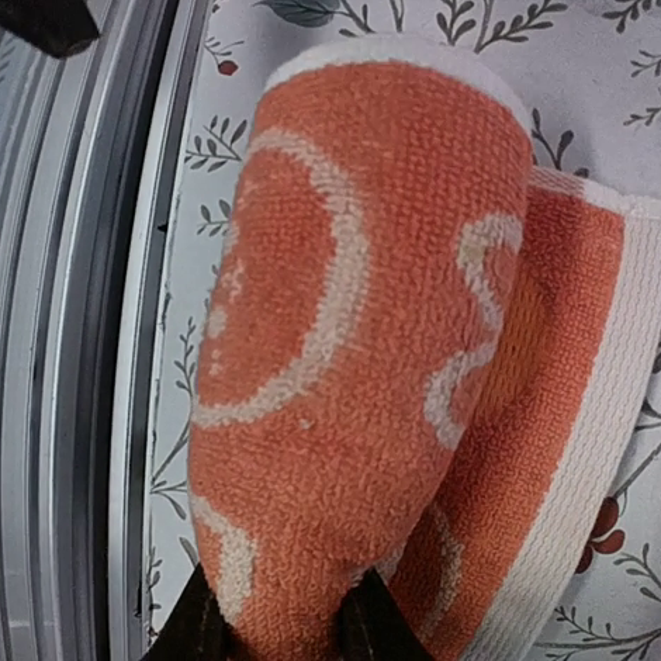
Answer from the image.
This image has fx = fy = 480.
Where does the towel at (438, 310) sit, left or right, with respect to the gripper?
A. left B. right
B
